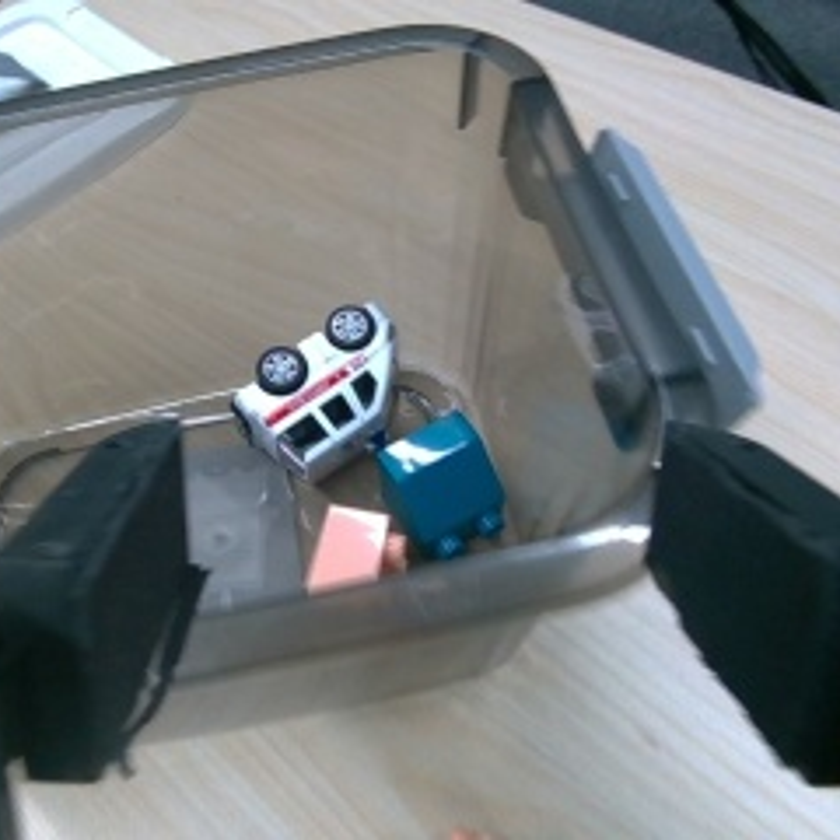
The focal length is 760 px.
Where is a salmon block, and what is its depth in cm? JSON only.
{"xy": [348, 547], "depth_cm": 23.0}
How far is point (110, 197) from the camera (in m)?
0.24
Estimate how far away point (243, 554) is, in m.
0.27
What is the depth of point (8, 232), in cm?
24.0
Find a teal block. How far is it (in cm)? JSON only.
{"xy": [446, 477], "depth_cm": 24.3}
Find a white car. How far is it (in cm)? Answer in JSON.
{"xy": [323, 393], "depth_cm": 25.2}
